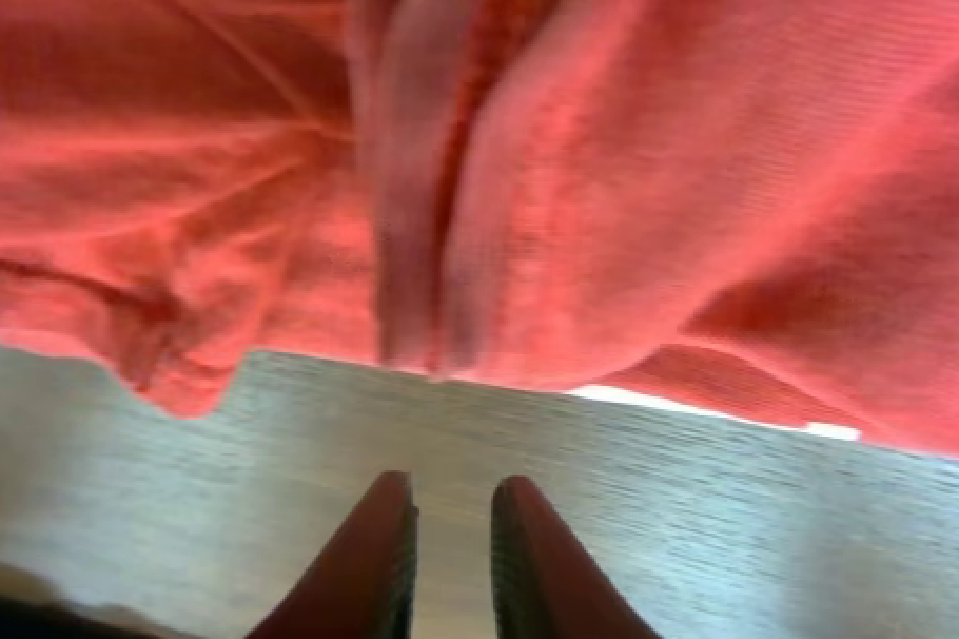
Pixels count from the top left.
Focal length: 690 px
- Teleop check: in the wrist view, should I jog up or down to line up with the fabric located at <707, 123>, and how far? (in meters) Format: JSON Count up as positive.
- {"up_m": 0.05}
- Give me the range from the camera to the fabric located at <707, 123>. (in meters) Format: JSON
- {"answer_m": 0.09}
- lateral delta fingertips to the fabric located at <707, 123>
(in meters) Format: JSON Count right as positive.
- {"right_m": 0.04}
